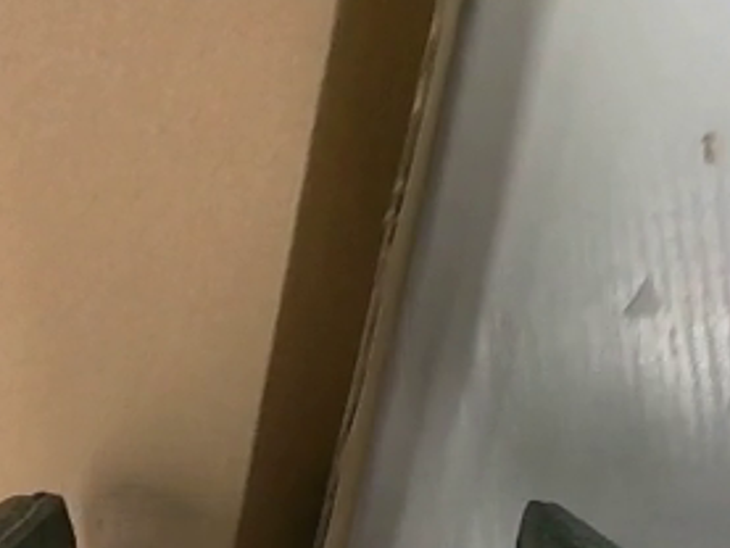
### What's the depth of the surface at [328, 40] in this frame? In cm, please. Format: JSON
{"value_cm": 13.7}

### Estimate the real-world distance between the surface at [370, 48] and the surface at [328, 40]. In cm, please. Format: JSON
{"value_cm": 0.9}

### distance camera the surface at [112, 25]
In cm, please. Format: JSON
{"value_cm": 15.3}

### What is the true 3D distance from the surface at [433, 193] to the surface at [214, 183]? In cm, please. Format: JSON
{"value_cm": 3.6}

